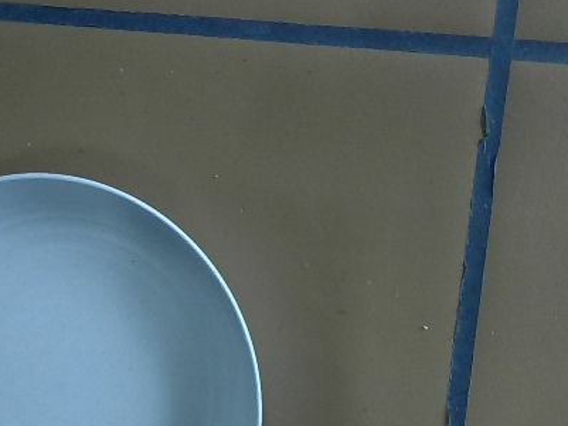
What's the range from the camera to point [483, 289]? Roughly is fine. Tell me briefly.
=> Roughly 0.32 metres from the viewpoint.
Is point [520, 23] nearer than 0.42 metres to the camera or not?
=> yes
Depth estimate for point [368, 179], please. Roughly is fine. Tell me briefly.
=> Roughly 0.33 metres.
Give the depth of point [555, 249] relative to the camera. Roughly is fine. Tell me briefly.
=> The camera is 0.31 metres from point [555, 249].
Give an estimate of the distance between point [555, 249] and point [404, 122]. Roughly is fine. Tell me briefly.
=> They're about 0.10 metres apart.
